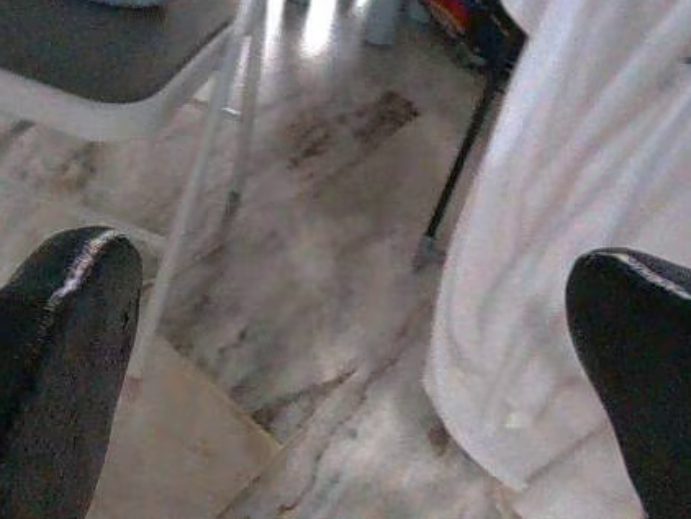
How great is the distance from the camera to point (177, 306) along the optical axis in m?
0.924

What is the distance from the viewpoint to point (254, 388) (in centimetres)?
87.8

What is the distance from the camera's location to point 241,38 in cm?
72.6

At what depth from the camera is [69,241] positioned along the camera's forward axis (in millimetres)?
86

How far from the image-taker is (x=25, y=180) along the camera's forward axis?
99.1 cm

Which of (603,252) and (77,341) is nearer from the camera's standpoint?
(77,341)

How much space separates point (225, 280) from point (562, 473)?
526 millimetres

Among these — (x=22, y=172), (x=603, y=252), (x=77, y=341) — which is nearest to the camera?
(x=77, y=341)

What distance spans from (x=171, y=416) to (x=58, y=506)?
0.792 metres

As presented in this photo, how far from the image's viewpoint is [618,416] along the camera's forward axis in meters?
0.093

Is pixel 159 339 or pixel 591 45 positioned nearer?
pixel 591 45

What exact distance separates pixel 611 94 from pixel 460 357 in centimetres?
34.8

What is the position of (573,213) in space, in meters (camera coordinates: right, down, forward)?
(0.191, -0.039, 0.565)

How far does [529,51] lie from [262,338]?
0.530m

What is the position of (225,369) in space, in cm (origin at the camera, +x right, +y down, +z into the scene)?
(-16.1, 14.6, 88.3)

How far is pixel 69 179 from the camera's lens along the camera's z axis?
1.018 meters

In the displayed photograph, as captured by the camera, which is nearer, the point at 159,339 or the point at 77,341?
the point at 77,341

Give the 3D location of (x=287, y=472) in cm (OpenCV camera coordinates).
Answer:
(-7.2, 25.9, 81.9)

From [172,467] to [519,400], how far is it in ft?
1.328

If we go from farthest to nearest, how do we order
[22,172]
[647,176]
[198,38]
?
1. [22,172]
2. [198,38]
3. [647,176]

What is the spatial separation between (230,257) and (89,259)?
0.940 metres

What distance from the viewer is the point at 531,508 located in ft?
2.448

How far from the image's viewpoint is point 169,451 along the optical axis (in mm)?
796
